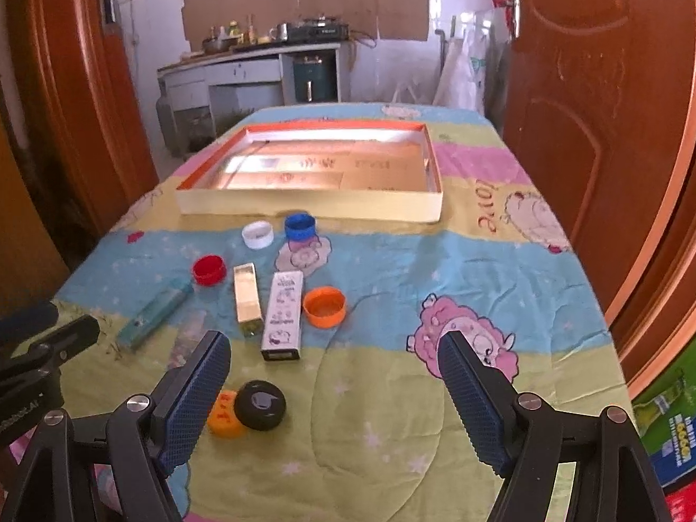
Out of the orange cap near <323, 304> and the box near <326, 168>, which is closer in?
the orange cap
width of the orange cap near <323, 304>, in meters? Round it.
0.03 m
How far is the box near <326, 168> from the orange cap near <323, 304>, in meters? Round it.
0.23 m
